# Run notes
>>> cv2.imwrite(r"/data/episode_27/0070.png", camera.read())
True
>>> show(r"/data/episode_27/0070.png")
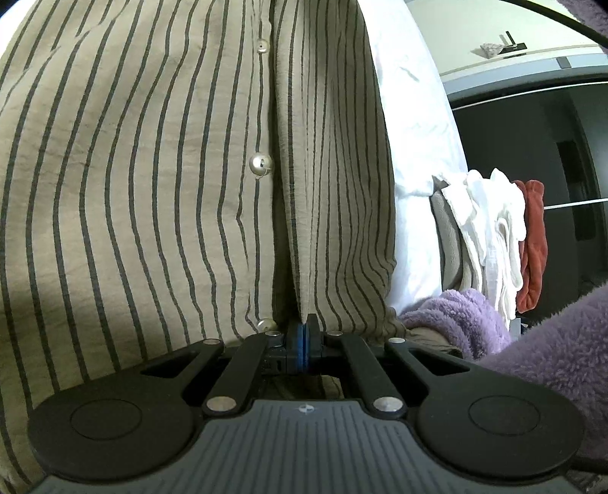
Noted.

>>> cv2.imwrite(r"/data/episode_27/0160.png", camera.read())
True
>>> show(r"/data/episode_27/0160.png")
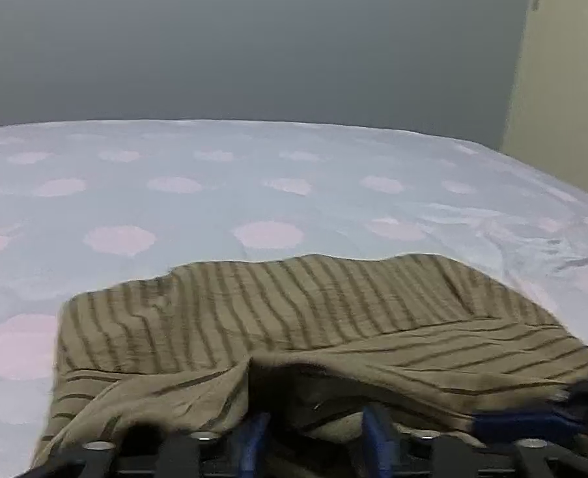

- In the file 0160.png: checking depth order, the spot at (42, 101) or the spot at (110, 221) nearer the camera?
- Between the spot at (110, 221) and the spot at (42, 101), the nearer to the camera turns out to be the spot at (110, 221).
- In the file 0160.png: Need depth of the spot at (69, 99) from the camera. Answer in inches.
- The range from the camera to the spot at (69, 99) is 62.5 inches.
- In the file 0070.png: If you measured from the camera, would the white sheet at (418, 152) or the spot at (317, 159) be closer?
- From the camera's viewpoint, the closer of the white sheet at (418, 152) and the spot at (317, 159) is the spot at (317, 159).
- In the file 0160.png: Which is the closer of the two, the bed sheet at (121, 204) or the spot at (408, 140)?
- For the bed sheet at (121, 204) versus the spot at (408, 140), closer to the camera is the bed sheet at (121, 204).
